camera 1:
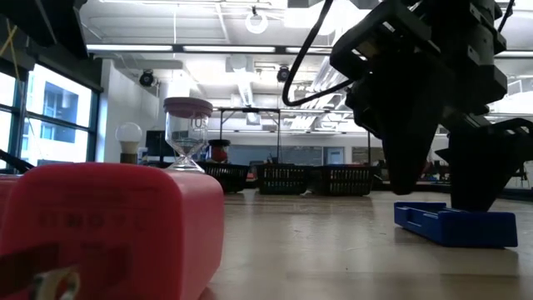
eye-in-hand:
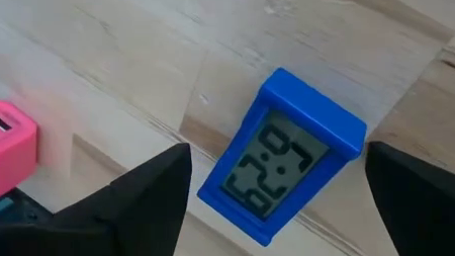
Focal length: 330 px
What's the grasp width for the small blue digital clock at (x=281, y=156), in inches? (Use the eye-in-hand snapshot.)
1.3

